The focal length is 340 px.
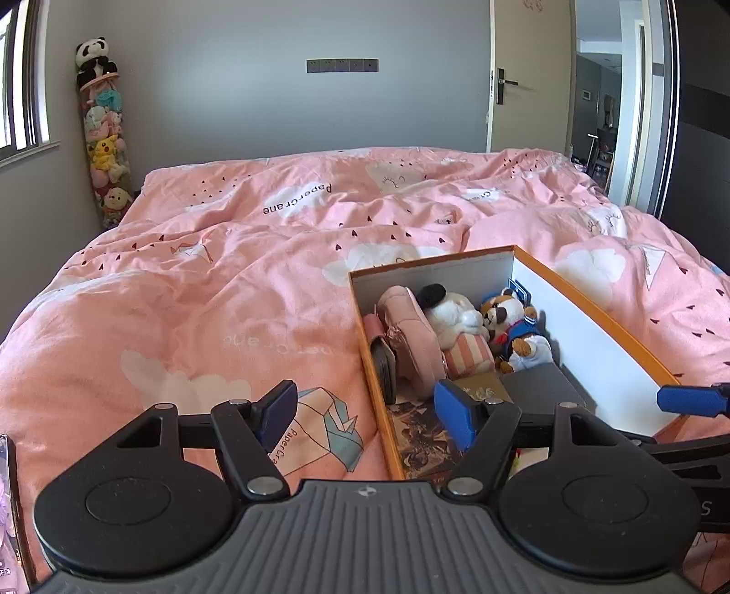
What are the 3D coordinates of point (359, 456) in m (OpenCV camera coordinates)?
(-0.006, 0.142, 0.302)

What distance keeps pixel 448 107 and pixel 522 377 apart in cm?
206.4

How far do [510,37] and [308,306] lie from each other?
2268 millimetres

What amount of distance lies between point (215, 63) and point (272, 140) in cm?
63.0

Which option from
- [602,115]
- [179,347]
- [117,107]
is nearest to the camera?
[179,347]

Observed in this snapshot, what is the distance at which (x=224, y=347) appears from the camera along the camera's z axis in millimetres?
376

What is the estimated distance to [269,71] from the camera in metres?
1.577

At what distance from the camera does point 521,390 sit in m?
0.300

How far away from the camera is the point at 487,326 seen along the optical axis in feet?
1.250

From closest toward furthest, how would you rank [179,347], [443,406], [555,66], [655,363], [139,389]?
[443,406], [655,363], [139,389], [179,347], [555,66]

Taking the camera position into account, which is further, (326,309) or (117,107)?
(117,107)

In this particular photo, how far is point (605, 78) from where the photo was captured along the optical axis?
370.1 centimetres

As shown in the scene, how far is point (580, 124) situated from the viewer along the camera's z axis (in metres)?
3.563

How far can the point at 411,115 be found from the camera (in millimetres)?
1869

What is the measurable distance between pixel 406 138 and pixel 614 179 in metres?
2.265

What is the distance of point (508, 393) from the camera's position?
0.298 meters

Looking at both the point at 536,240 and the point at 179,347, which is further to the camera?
the point at 536,240

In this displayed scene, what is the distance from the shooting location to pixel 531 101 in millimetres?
1809

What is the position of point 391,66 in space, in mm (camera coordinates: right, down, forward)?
(156, -1443, 1684)

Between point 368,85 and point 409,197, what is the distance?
1.354m

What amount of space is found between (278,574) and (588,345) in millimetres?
341

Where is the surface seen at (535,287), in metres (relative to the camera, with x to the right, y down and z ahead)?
(0.200, -0.022, 0.368)

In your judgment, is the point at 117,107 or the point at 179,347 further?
the point at 117,107
